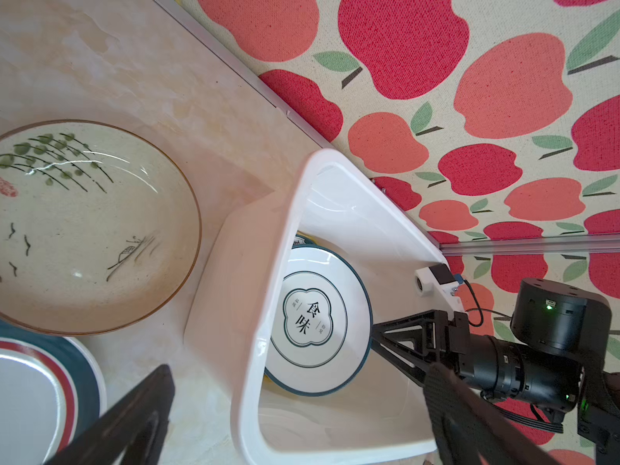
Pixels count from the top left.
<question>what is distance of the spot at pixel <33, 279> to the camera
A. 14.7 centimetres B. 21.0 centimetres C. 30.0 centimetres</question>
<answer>B.</answer>
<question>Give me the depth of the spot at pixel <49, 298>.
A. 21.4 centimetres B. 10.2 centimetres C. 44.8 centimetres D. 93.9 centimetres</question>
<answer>A.</answer>
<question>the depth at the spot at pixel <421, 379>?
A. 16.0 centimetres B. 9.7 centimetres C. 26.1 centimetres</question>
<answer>C.</answer>
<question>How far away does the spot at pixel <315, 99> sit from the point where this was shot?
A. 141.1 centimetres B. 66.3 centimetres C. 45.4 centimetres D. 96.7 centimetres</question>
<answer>C.</answer>
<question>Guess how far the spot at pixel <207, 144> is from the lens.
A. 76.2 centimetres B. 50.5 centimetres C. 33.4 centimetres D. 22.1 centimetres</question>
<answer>C.</answer>
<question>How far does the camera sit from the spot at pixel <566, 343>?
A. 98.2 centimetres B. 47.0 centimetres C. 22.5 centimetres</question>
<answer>C.</answer>
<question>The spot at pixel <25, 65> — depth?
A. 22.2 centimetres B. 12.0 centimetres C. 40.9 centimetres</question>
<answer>A.</answer>
